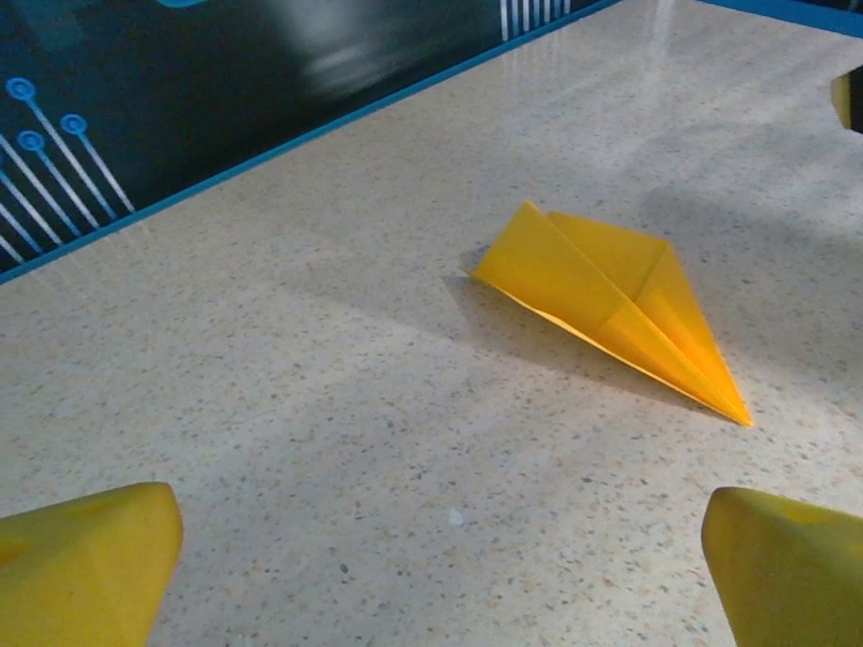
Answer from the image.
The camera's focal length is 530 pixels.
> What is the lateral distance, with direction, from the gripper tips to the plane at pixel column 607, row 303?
Right 10.3 cm
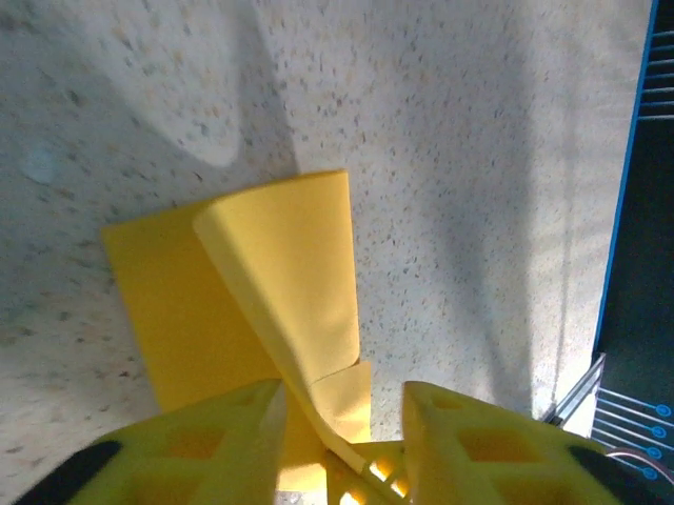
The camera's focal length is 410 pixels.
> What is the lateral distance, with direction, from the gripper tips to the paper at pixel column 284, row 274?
Left 2.3 cm
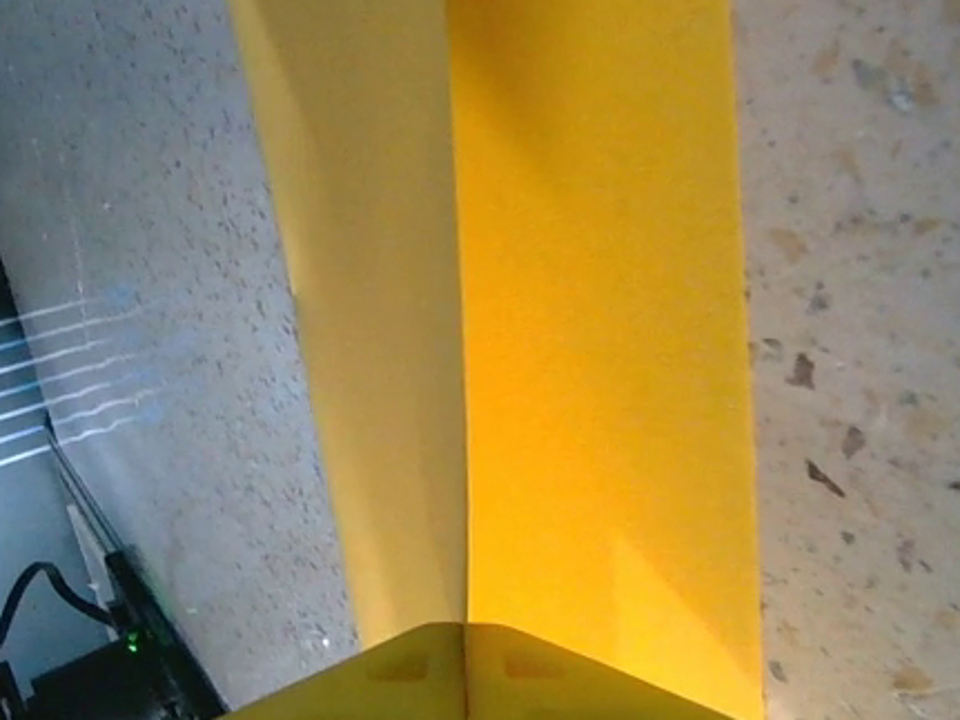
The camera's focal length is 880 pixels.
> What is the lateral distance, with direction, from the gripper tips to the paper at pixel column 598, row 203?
Right 1.3 cm
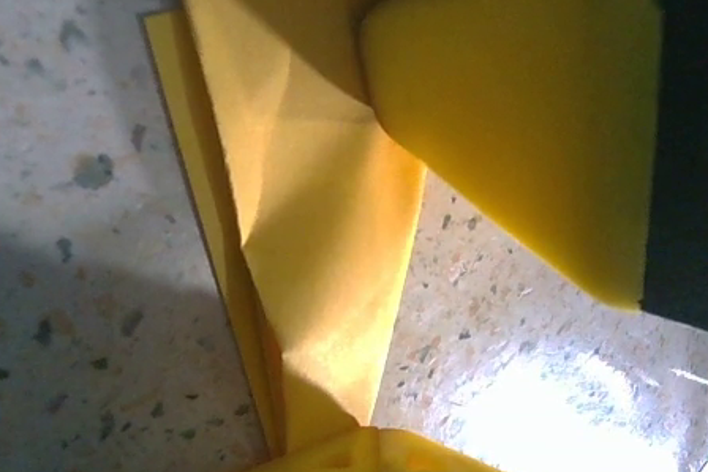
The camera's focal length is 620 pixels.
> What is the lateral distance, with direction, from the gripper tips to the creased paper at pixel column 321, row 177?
Left 0.7 cm
